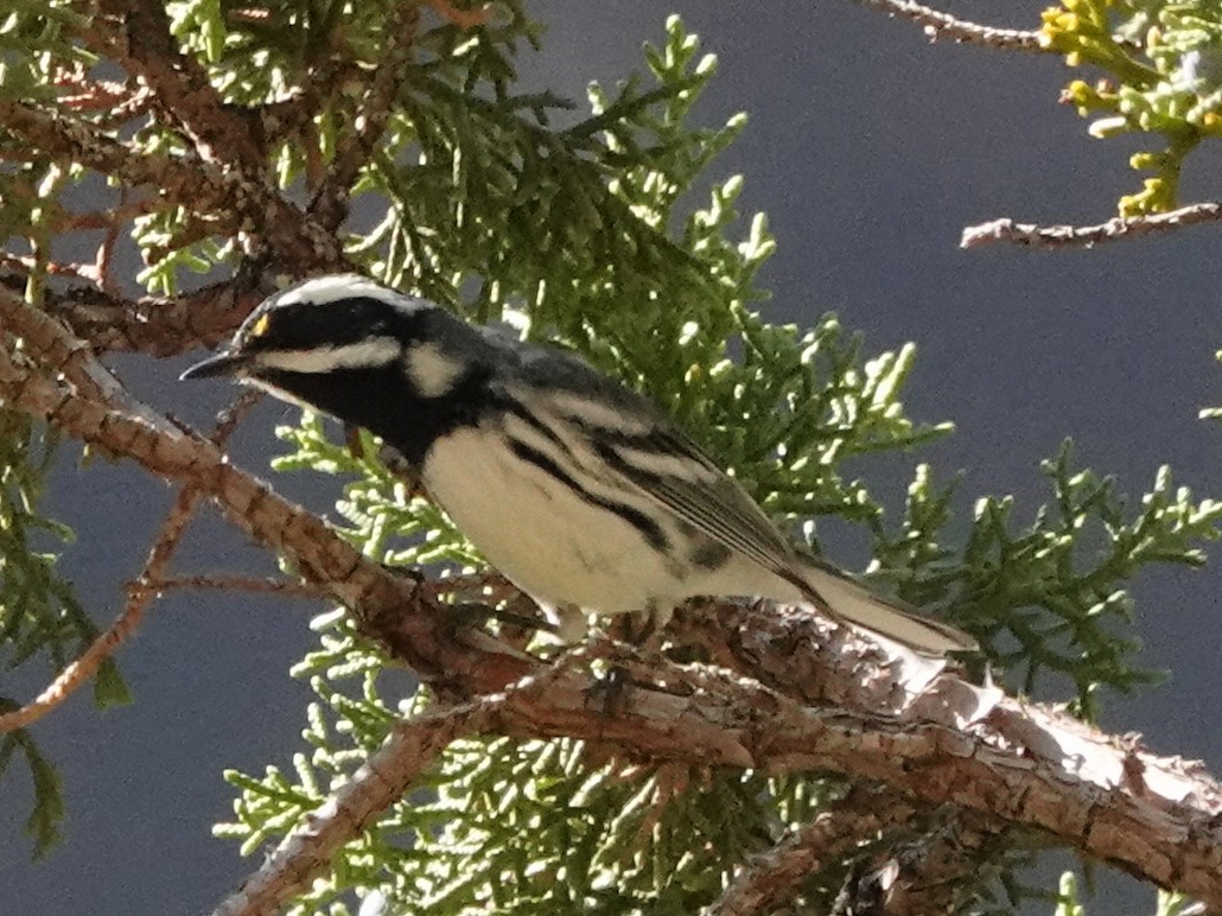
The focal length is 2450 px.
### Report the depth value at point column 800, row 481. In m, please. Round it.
0.39 m

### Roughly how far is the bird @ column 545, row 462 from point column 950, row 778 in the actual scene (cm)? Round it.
8 cm

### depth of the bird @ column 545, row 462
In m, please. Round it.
0.35 m

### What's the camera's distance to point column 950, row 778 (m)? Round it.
0.31 m

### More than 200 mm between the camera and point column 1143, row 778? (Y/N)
Y

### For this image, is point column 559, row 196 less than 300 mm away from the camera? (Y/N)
N

